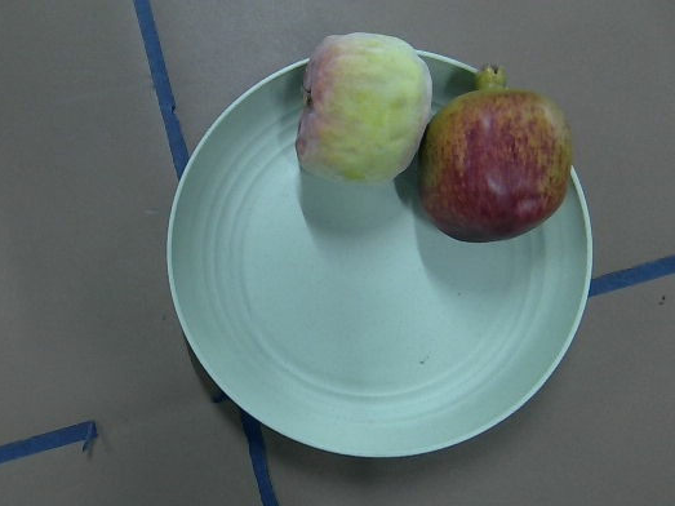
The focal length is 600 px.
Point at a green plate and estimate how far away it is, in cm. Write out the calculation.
Position in the image: (369, 334)
Endpoints: (174, 199), (561, 357)
Size in pixels = sqrt((561 - 174)^2 + (357 - 199)^2) = 418 px
Physical size ≈ 22.4 cm
Distance = focal length * physical size / size in pixels = 600 * 22.4 / 418 = 32.2 cm
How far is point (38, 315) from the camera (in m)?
0.37
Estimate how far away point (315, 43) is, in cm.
37.2
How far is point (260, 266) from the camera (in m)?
0.35
